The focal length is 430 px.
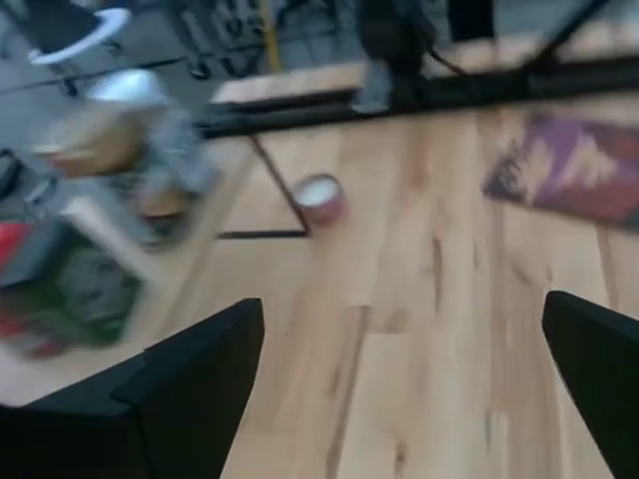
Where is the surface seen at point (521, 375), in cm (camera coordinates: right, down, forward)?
(17.1, 11.6, 34.8)

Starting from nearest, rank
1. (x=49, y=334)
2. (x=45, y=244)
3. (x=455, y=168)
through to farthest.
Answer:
(x=45, y=244), (x=49, y=334), (x=455, y=168)

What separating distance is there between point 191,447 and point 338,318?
0.379 m

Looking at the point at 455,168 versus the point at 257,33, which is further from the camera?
the point at 257,33

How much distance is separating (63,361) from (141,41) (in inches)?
149.27

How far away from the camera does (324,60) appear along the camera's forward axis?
240.6 cm

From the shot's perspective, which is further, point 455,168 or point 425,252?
point 455,168

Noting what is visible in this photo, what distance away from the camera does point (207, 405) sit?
0.262ft

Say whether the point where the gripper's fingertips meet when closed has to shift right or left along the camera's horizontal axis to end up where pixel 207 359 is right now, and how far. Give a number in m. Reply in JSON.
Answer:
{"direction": "left", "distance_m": 0.042}

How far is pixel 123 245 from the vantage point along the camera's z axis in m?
0.398

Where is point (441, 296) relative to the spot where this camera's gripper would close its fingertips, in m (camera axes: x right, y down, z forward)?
(0.101, 0.037, 0.317)

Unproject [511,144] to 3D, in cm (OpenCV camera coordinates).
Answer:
(24.6, -12.2, 52.9)

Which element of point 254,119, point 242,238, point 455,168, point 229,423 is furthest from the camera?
point 254,119

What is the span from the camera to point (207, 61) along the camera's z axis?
2872 millimetres

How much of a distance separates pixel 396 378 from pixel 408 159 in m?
0.307

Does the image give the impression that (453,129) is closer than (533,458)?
No

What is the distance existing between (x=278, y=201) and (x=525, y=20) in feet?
6.903

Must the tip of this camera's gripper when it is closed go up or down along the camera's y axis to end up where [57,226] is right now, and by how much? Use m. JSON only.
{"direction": "up", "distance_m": 0.028}

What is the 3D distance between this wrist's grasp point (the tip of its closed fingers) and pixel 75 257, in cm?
26.2

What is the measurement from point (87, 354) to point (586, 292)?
41.5 centimetres

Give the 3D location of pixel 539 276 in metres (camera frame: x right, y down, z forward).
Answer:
(0.216, 0.036, 0.401)

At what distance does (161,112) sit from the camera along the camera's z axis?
358 millimetres

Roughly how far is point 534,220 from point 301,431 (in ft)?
1.048

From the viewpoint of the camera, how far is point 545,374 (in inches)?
13.46

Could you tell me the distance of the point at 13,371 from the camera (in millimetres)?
340

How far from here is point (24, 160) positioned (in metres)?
2.853

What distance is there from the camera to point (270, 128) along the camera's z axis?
0.731 m
